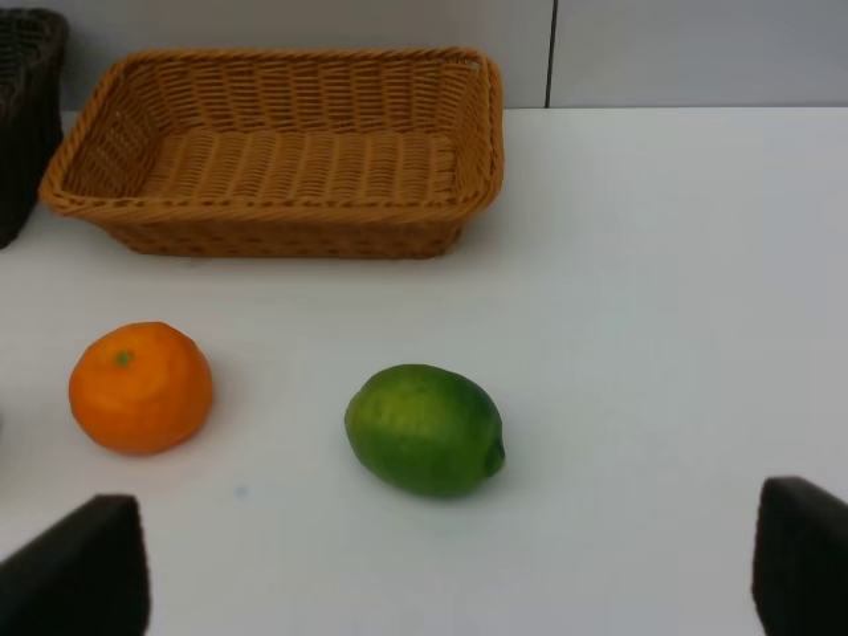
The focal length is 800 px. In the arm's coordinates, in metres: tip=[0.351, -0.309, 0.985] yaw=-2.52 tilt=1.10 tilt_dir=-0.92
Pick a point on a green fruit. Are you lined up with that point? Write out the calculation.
Green fruit: at (425, 429)
Where the gripper would land, going straight down: below the image
Gap right in the image ≈ -0.015 m
Gap up in the image ≈ 0.158 m
Image right, in the arm's axes = (cos(yaw), sin(yaw)) = (cos(-2.52), sin(-2.52)) = (-0.813, -0.582)
Image up, in the arm's axes = (-sin(yaw), cos(yaw)) = (0.582, -0.813)
Move = gap right × image right + gap up × image up = -0.015 × (-0.813, -0.582) + 0.158 × (0.582, -0.813) = (0.104, -0.120) m
Goal = tip + move = (0.351, -0.309) + (0.104, -0.120) = (0.455, -0.429) m
Distance to move = √(0.104² + (-0.120)²) = 0.159 m
Lined up (within 0.02 m)? 0.159 ≥ 0.02, so no
